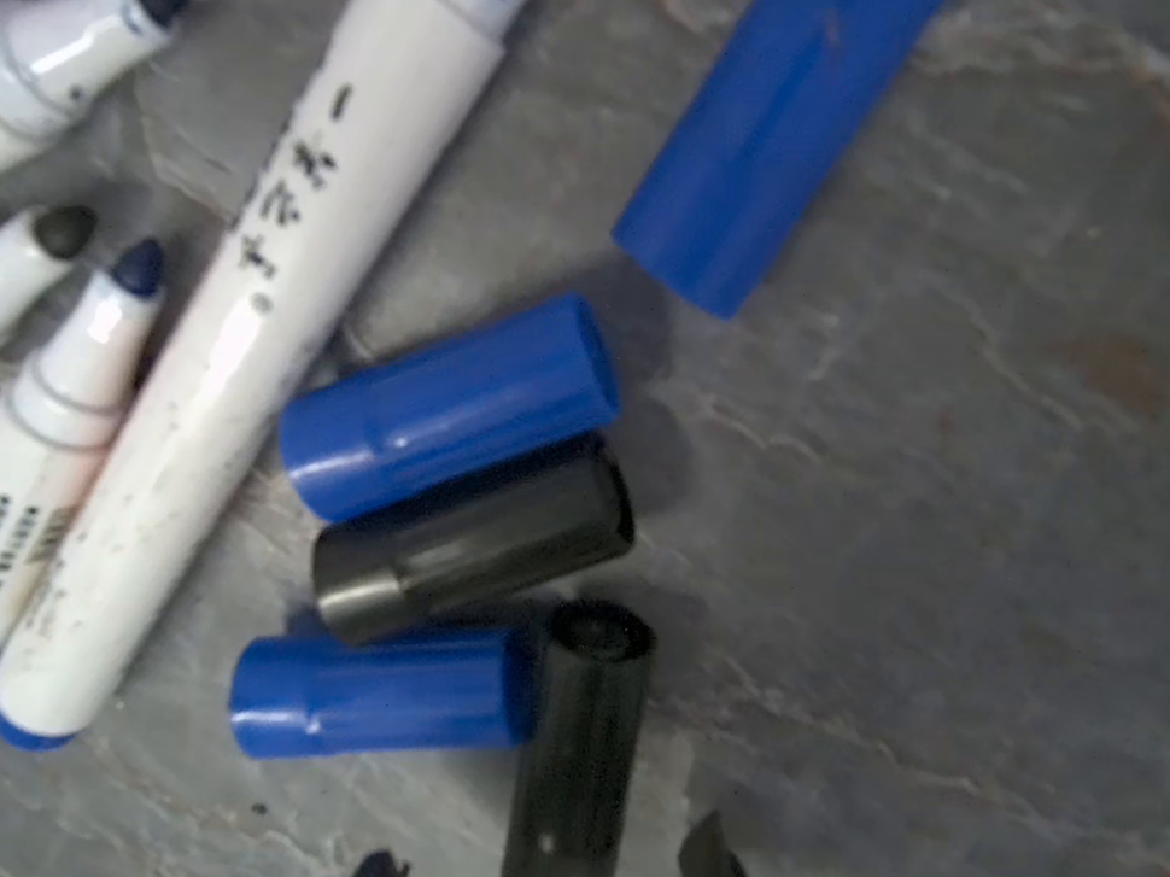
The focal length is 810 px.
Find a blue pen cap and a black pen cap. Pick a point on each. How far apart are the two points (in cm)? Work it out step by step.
Blue pen cap: at (744, 168), depth ~ 6.9 cm
Black pen cap: at (527, 519), depth ~ 8.3 cm
Offset in the image plane ~ 3.5 cm
Depth offset = 8.3 - 6.9 = 1.4 cm
Distance = sqrt(offset in the image plane**2 + depth offset**2) = sqrt(3.5**2 + 1.4**2) = 3.8 cm
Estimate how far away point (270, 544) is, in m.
0.104
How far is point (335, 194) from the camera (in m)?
0.076
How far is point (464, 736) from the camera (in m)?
0.093
